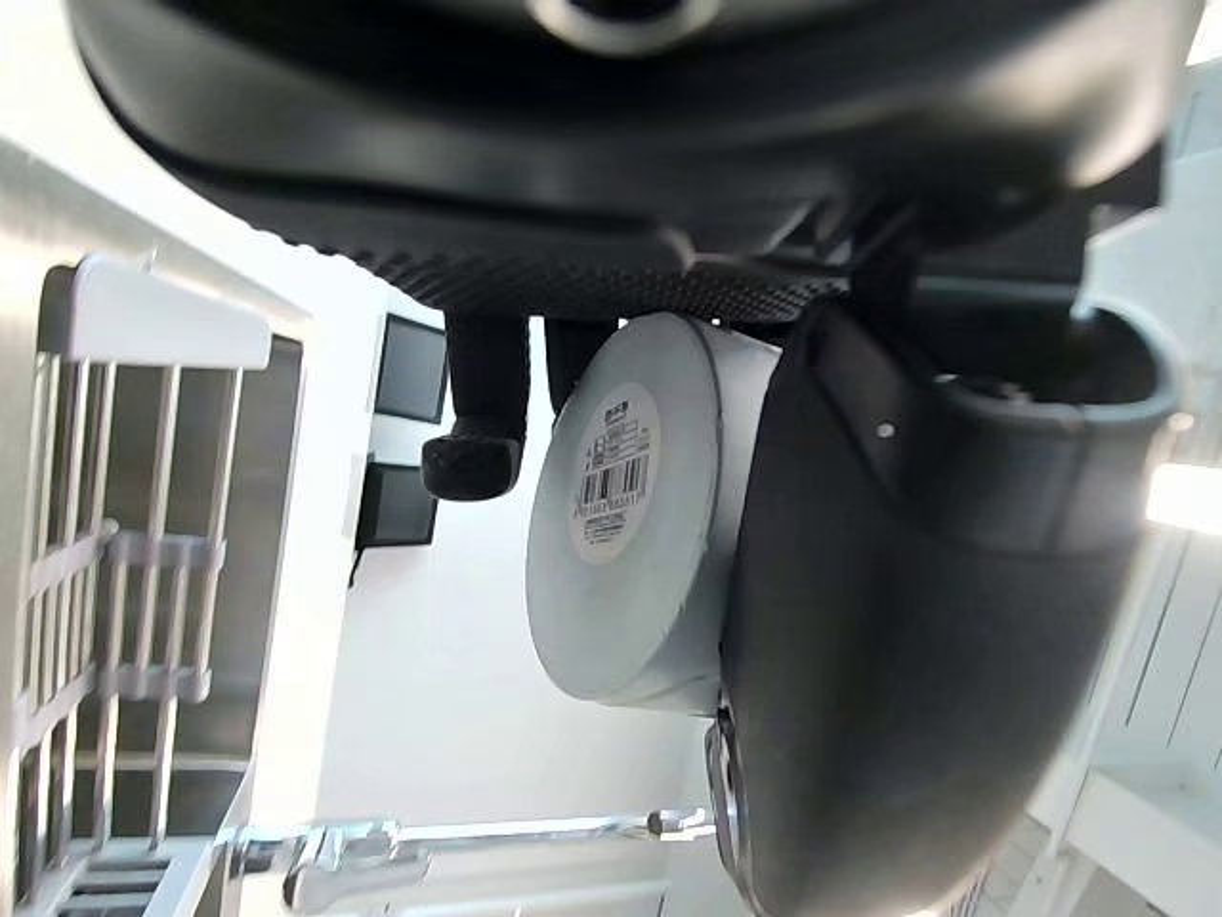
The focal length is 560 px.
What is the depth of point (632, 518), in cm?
8.4
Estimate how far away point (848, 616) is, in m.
0.050
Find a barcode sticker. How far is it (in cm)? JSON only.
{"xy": [617, 463], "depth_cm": 9.2}
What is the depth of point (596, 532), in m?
0.092
